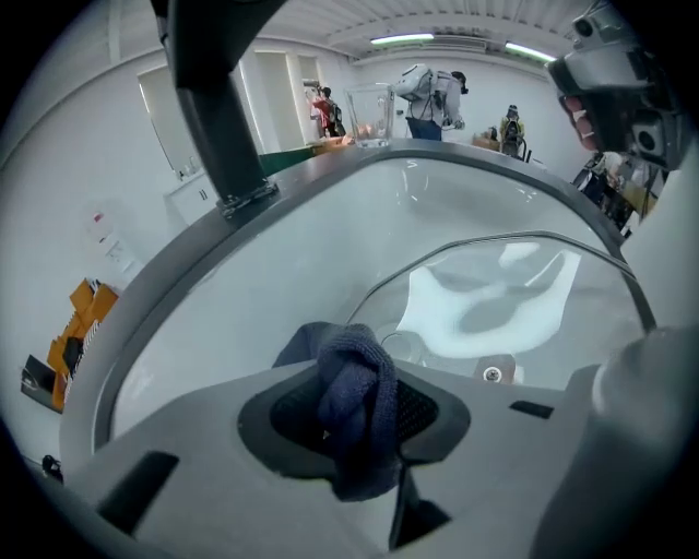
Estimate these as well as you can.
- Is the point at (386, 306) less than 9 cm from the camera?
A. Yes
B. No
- B.
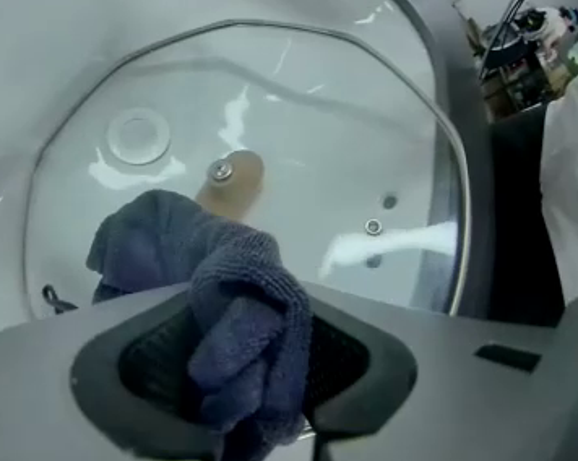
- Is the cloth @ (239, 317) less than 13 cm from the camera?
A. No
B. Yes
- B.
